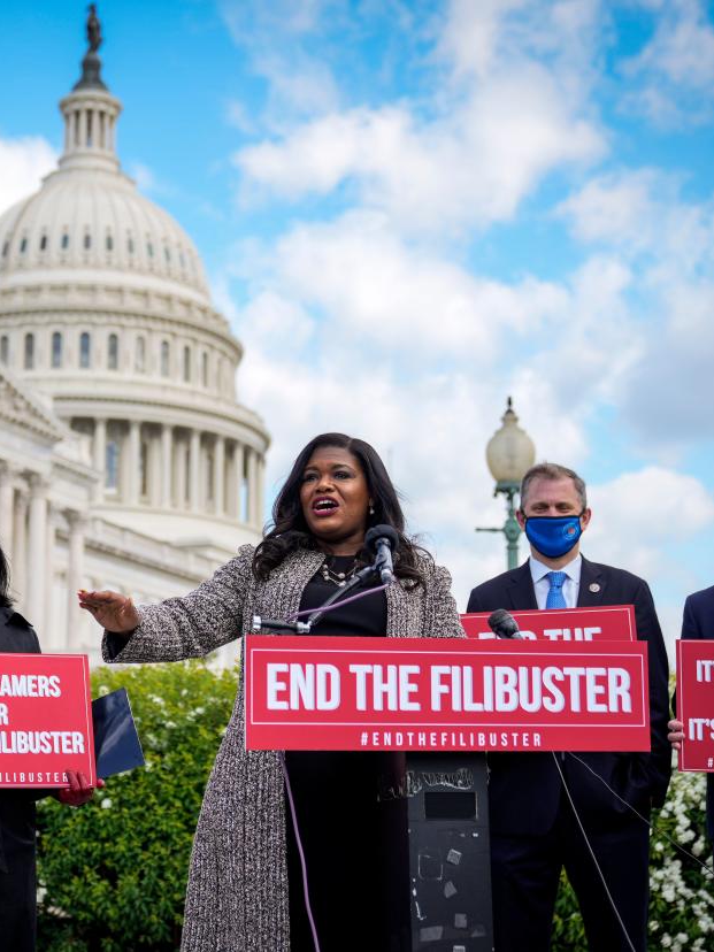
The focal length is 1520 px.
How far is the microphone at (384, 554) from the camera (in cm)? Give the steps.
Opposite edges: (389, 525), (381, 583)
Actual size parallel to the image plane ≈ 21.3 cm
Size in the image = √((389 − 381)² + (583 − 525)²) = 59 px
Distance = focal length × actual size / size in the image = 1520 × 21.3 / 59 = 548.7 cm
